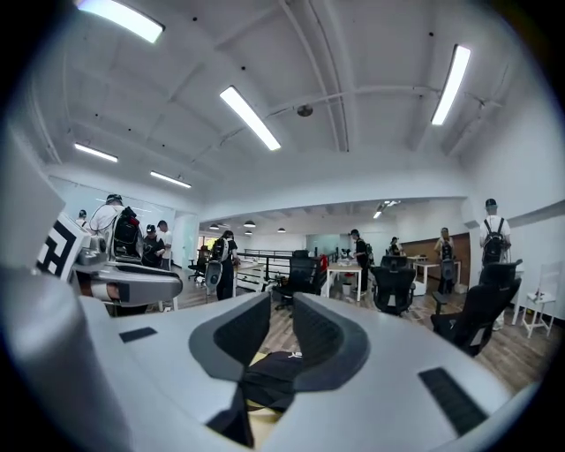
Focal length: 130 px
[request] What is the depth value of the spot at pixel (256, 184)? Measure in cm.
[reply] The depth is 366.4 centimeters.
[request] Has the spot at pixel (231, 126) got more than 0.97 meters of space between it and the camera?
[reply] Yep
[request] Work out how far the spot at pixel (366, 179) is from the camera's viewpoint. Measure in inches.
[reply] About 95.8 inches from the camera.
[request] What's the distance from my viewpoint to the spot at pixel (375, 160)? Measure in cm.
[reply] Roughly 238.7 centimeters from the viewpoint.
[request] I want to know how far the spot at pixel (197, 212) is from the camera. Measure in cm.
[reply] Close to 442.5 centimeters.
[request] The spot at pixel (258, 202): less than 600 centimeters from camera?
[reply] Yep
